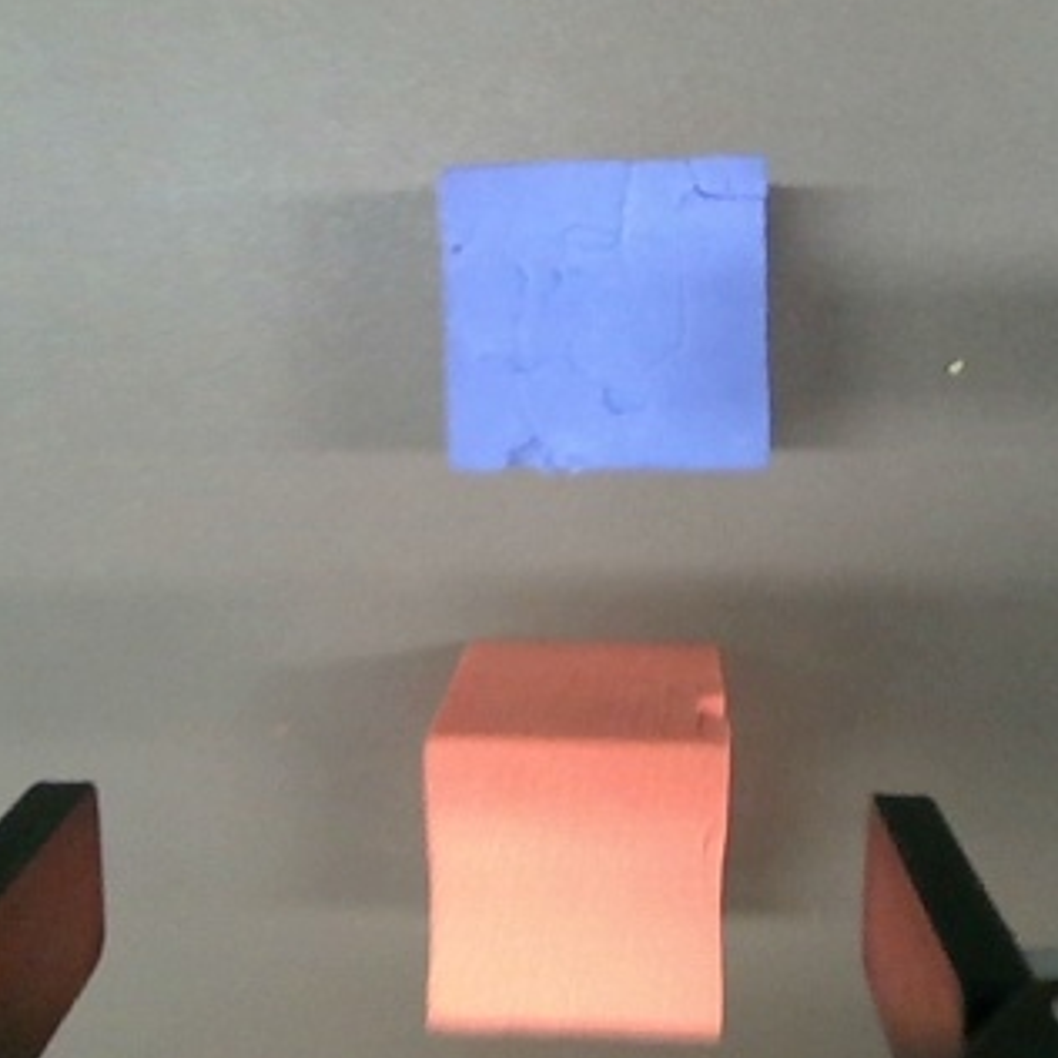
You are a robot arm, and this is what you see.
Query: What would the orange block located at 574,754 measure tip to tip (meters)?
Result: About 0.082 metres
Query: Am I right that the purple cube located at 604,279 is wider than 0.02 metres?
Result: Yes
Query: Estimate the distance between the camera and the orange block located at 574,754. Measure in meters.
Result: About 0.254 metres
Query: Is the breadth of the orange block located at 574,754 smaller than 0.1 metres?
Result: Yes
